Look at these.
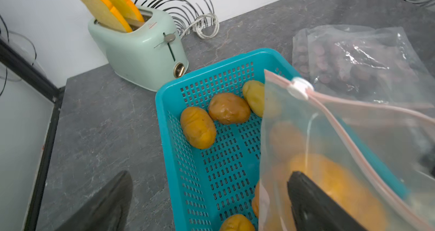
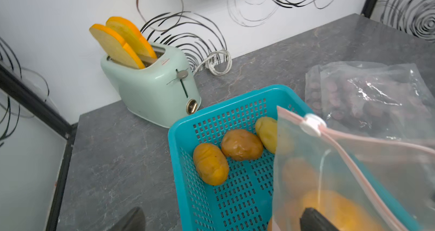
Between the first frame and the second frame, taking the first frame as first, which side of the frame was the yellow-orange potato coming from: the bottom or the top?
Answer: the top
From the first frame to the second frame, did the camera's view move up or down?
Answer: up
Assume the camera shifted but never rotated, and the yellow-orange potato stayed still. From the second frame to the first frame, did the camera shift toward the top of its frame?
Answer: no
